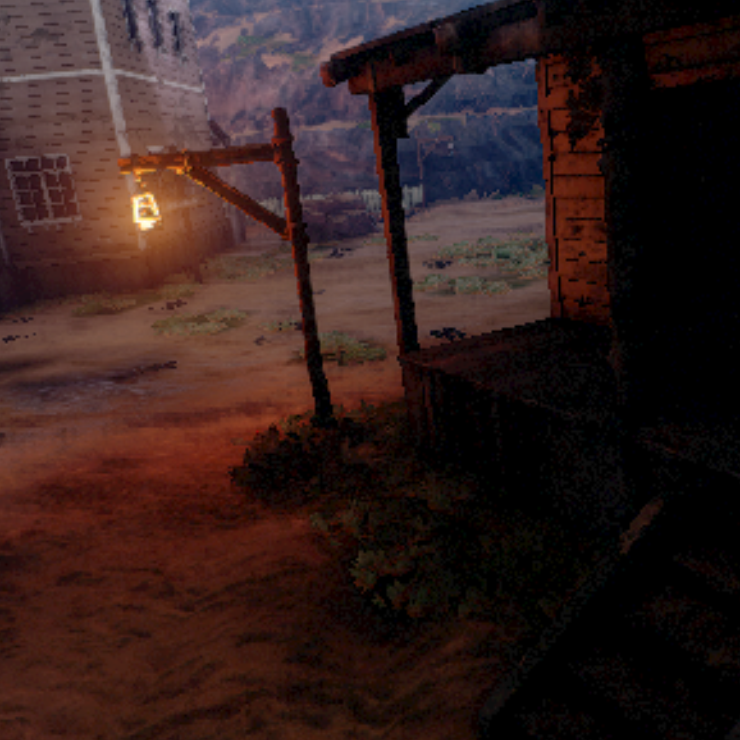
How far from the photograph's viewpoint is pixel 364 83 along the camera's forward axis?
23.4ft

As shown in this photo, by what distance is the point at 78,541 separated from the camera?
7.29m

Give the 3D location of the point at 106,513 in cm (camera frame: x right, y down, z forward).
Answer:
(-234, 131, 784)

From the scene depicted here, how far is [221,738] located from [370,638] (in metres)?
1.08

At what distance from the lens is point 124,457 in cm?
928

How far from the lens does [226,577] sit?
6.27 m

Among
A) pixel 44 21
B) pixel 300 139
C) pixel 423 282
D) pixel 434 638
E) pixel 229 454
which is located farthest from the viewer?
pixel 300 139

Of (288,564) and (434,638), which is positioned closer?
(434,638)

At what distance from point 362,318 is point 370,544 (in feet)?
28.8

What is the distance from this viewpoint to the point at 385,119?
7554 millimetres

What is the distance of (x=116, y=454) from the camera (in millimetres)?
9376

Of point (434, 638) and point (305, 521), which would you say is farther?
point (305, 521)

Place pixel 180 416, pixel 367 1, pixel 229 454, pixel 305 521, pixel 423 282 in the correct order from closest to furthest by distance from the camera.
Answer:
1. pixel 305 521
2. pixel 229 454
3. pixel 180 416
4. pixel 423 282
5. pixel 367 1

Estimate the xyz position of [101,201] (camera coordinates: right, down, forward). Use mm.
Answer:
(-6073, -3913, 20025)

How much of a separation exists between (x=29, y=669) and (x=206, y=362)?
7.90 m

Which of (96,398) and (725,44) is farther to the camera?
(96,398)

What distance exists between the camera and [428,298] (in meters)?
16.0

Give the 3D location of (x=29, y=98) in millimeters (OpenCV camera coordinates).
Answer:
(-7440, -6060, 19533)

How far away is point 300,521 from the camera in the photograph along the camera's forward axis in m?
7.02

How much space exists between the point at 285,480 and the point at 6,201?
51.8ft

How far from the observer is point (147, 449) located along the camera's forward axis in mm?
9445

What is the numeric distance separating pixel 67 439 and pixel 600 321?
6335 mm

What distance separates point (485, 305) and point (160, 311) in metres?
7.12
